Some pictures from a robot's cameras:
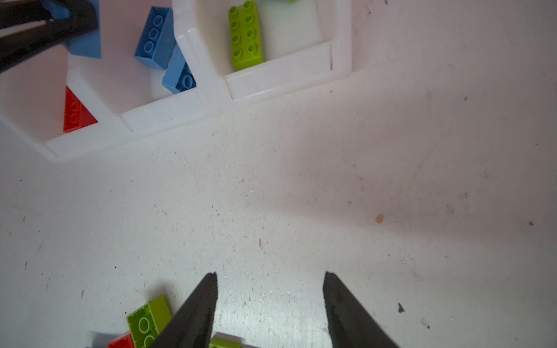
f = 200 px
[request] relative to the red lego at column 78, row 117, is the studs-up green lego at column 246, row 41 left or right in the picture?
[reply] Right
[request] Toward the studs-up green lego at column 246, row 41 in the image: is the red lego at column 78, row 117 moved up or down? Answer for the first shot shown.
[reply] Up
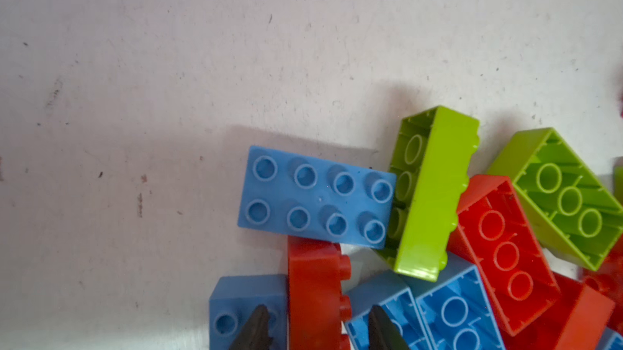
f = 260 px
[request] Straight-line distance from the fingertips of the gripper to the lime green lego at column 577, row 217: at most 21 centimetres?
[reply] Yes
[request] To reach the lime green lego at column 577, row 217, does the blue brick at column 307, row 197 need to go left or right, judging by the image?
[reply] Right
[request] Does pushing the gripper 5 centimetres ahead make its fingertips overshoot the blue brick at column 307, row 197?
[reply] Yes
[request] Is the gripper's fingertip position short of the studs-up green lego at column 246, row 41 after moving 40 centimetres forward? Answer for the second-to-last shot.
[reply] No
